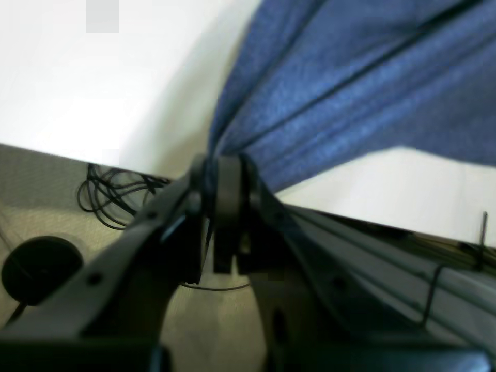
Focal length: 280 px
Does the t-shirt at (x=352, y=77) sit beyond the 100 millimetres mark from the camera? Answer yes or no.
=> Yes.
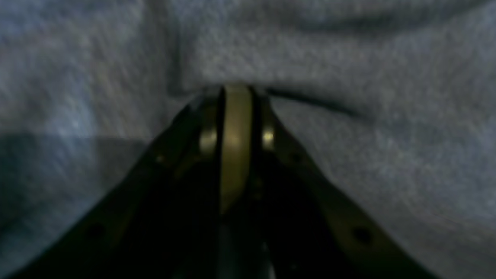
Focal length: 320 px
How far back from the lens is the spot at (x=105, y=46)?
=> Close to 114 millimetres.
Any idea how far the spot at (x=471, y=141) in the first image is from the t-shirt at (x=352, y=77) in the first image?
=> Approximately 164 millimetres.
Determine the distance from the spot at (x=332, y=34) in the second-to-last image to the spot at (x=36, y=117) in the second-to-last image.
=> Around 181 millimetres, point to point.
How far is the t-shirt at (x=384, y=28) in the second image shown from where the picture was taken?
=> 134 millimetres from the camera.
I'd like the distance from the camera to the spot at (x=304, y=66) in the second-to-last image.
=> I'd estimate 172 millimetres.
